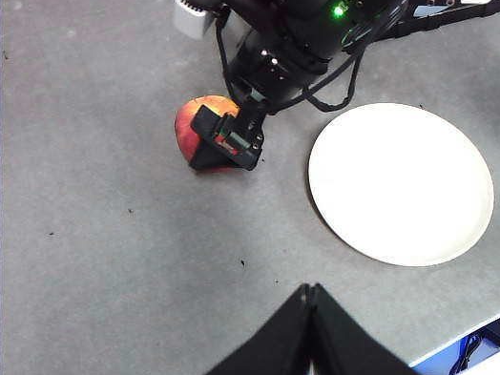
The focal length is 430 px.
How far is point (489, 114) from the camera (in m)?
0.555
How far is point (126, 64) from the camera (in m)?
0.522
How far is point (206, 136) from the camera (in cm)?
40.0
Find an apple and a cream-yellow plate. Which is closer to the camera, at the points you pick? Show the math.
Apple: at (185, 132), depth ≈ 42.0 cm
Cream-yellow plate: at (401, 183), depth ≈ 48.7 cm
Compare the depths: 42.0 < 48.7
Answer: apple
